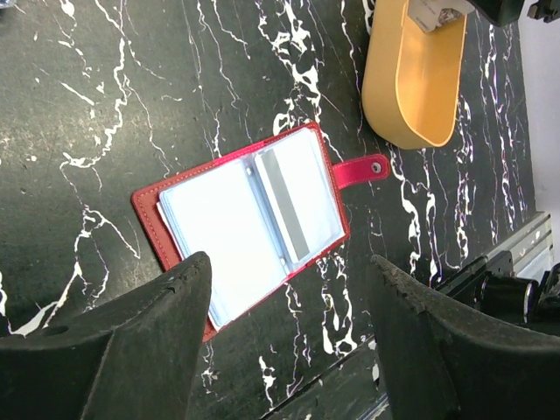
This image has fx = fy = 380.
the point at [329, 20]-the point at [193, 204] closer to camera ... the point at [193, 204]
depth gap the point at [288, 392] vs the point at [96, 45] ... 83mm
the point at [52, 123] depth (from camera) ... 197mm
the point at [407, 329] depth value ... 95mm
